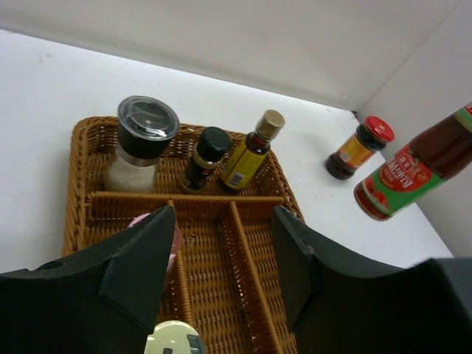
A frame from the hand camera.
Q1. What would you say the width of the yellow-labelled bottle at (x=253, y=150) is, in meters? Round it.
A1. 0.04 meters

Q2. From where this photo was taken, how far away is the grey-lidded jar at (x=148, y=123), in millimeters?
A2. 284 millimeters

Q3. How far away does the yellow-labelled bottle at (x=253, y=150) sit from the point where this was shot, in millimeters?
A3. 375 millimeters

